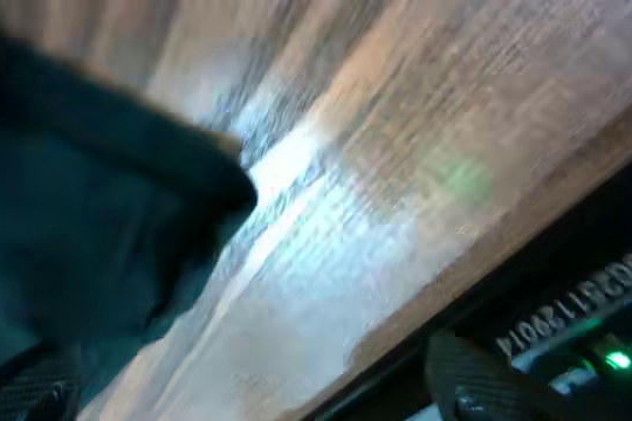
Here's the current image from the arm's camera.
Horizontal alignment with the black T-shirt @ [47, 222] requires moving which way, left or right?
Left
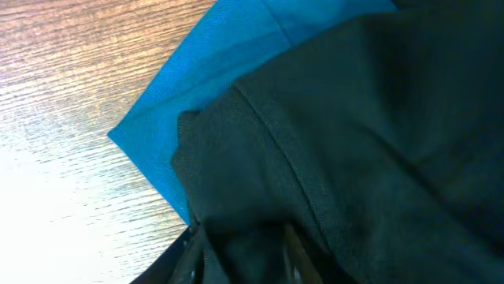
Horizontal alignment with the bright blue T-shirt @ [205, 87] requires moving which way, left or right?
Left
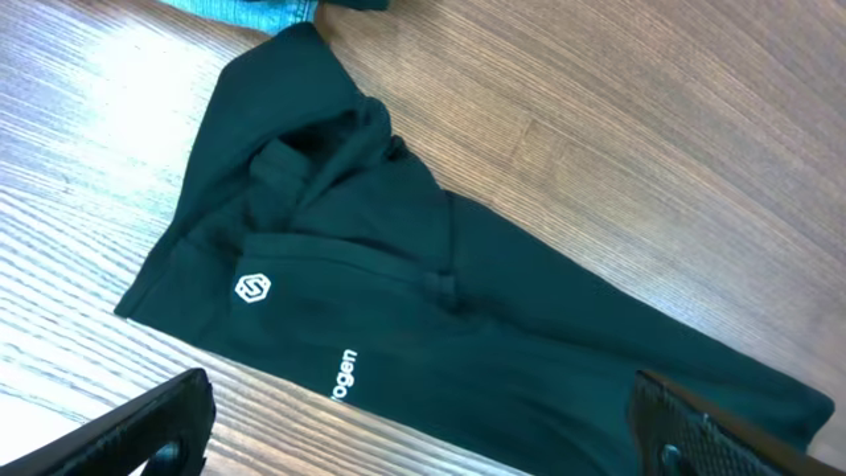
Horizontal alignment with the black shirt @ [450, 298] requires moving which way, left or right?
Right
